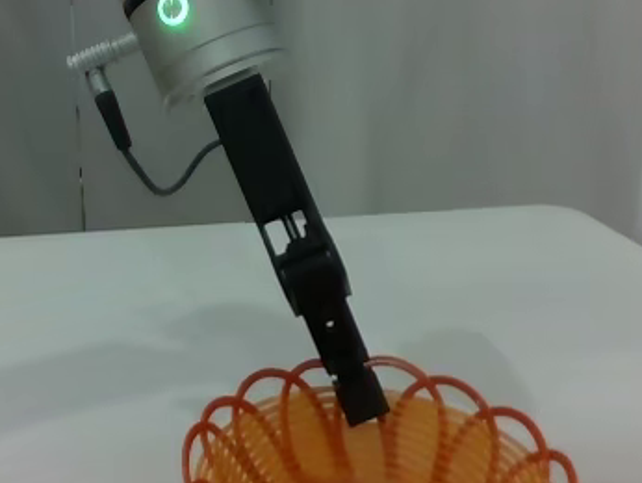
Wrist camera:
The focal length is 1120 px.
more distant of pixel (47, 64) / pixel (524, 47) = pixel (47, 64)
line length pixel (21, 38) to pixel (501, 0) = 93cm
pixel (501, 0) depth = 109cm
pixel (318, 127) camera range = 171cm
